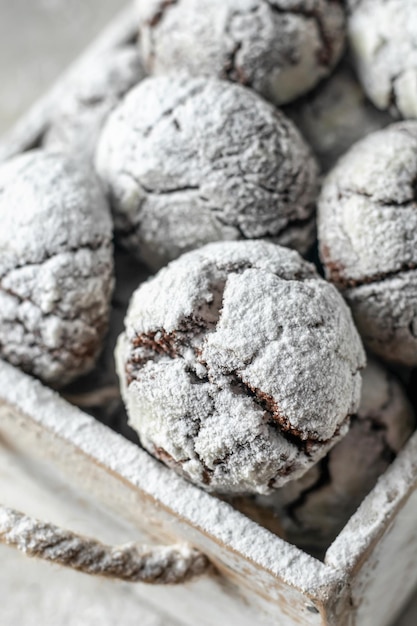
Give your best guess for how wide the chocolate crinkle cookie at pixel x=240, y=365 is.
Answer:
1.9 inches
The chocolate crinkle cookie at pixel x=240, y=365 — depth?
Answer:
9.5 inches
